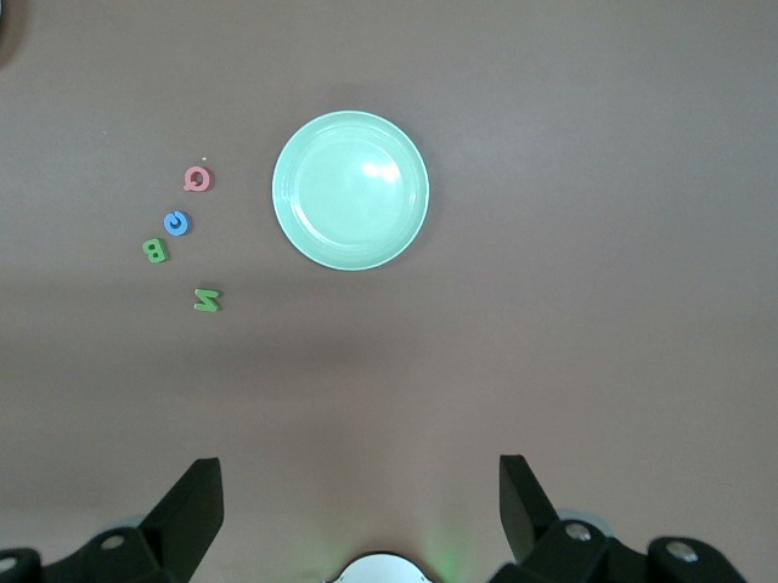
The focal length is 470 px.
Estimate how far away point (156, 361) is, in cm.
67.3
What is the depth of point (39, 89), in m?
0.61
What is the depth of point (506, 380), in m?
0.66
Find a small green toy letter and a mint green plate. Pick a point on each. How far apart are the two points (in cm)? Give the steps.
Small green toy letter: pixel (207, 296), depth ≈ 64.7 cm
Mint green plate: pixel (349, 176), depth ≈ 61.2 cm
Gap in the image plane ≈ 25.4 cm
Depth gap = 64.7 - 61.2 = 3.5 cm
Straight-line distance = sqrt(gap in the image plane^2 + depth gap^2) = sqrt(25.4^2 + 3.5^2) = 25.6 cm
